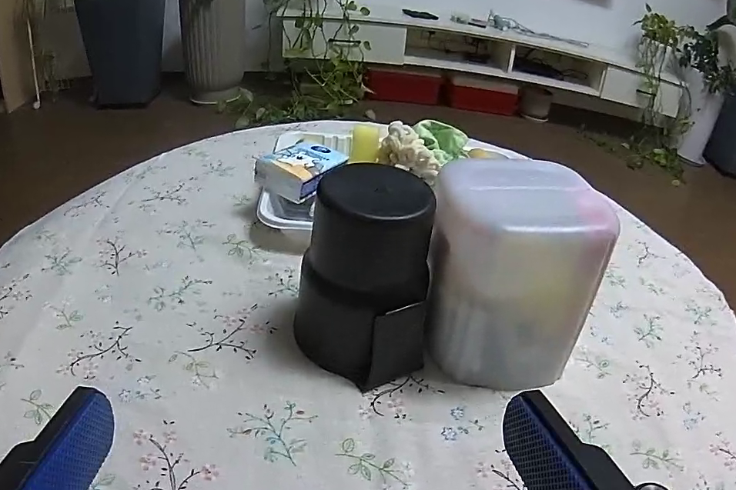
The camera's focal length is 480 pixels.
Which way, right or left, should you tell someone standing behind the camera and facing the same way to turn so the translucent plastic container near (525,237) is straight ahead?
Right.
Is the translucent plastic container near (525,237) closer to the image's right edge than to its left edge?
Yes.
